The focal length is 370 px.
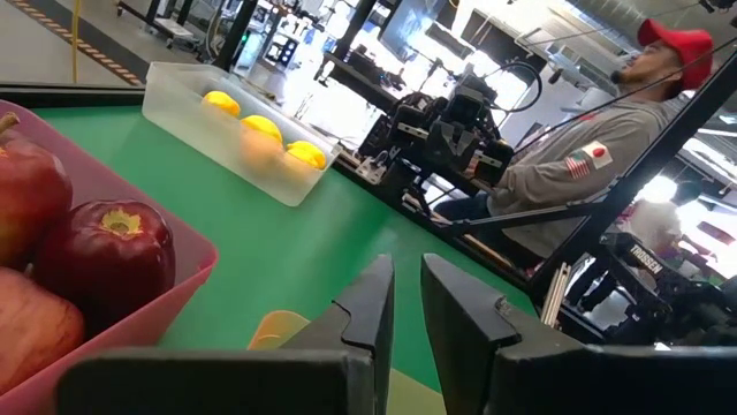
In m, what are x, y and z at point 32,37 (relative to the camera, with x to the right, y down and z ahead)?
(-2.305, -1.181, 2.516)

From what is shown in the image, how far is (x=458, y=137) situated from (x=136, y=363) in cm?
55.3

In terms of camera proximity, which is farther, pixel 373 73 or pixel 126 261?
pixel 373 73

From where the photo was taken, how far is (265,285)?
0.341 metres

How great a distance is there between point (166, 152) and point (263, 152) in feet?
0.367

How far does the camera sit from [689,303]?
0.717 meters

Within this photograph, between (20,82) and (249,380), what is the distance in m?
0.495

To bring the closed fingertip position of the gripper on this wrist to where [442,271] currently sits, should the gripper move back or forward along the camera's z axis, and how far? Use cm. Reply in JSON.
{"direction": "back", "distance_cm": 1.8}

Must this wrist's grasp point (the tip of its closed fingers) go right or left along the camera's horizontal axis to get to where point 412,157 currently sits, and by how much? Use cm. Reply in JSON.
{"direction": "right", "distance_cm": 7.1}

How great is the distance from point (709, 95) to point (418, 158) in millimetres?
524

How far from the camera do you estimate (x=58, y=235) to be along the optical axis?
18.6 cm

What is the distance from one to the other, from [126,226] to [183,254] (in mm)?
54

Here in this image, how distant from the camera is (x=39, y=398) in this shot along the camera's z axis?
14.7 cm

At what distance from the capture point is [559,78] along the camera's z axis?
167.86 inches

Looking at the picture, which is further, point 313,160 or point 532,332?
point 313,160

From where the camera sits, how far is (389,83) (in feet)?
5.058

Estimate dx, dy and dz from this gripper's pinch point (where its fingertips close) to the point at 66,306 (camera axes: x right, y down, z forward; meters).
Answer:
(-0.151, 0.025, 0.061)

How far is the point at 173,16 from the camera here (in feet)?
13.946

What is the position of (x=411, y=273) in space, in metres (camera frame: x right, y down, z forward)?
(0.056, 0.088, 0.525)

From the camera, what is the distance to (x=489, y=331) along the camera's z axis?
63mm

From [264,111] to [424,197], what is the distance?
0.362m

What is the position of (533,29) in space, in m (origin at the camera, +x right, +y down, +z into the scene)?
(1.854, -2.079, 4.232)

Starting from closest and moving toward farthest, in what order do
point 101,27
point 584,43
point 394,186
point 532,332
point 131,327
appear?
1. point 532,332
2. point 131,327
3. point 394,186
4. point 101,27
5. point 584,43

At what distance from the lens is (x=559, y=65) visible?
422.6cm

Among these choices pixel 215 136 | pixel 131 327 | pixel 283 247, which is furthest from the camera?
pixel 215 136

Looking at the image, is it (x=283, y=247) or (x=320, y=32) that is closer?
(x=283, y=247)

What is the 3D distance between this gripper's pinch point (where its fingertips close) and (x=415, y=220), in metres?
0.681
